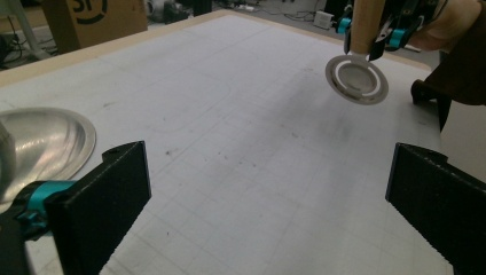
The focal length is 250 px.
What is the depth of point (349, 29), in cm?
24.8
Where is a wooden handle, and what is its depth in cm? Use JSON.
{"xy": [360, 42], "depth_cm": 23.0}
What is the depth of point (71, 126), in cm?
26.5
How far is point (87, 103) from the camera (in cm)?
30.5
